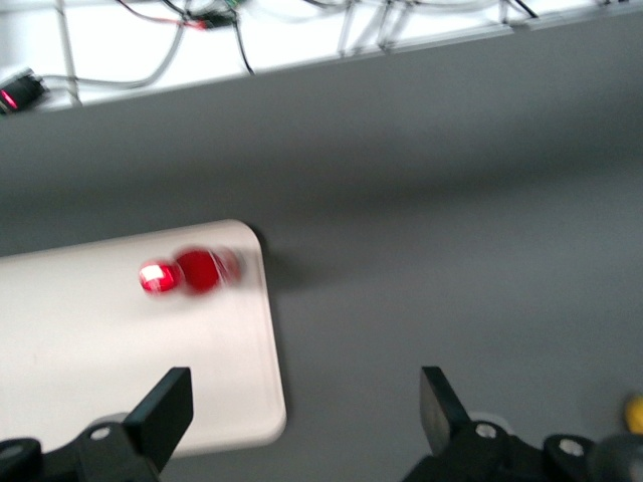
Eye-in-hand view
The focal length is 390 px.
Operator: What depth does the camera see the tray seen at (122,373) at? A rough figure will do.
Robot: I'd say 48 cm.
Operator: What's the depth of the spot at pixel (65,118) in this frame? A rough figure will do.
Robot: The spot at pixel (65,118) sits about 49 cm away.
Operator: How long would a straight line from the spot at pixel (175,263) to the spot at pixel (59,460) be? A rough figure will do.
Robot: It comes to 26 cm.
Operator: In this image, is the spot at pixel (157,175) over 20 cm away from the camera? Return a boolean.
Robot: True
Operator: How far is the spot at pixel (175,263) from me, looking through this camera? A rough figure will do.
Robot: Around 35 cm.
